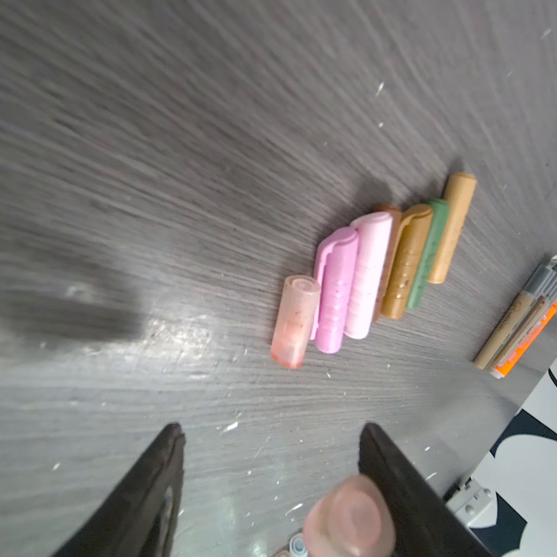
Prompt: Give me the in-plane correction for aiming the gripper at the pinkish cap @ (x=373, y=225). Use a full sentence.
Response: To center the pinkish cap @ (x=373, y=225) on the tool axis, the gripper moves 0.044 m right and 0.045 m up.

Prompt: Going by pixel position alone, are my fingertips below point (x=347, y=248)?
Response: Yes.

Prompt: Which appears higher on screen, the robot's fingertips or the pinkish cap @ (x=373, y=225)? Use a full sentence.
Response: In the picture, the pinkish cap @ (x=373, y=225) appears higher than the robot's fingertips.

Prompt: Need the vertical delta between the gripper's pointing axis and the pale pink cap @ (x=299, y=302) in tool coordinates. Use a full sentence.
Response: To bring the jaws onto the pale pink cap @ (x=299, y=302) vertically in the wrist view, the gripper should travel 0.019 m up.

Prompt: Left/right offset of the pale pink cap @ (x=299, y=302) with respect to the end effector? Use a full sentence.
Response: Compared with the fingertips, the pale pink cap @ (x=299, y=302) sits off to the side by 0.014 m right.

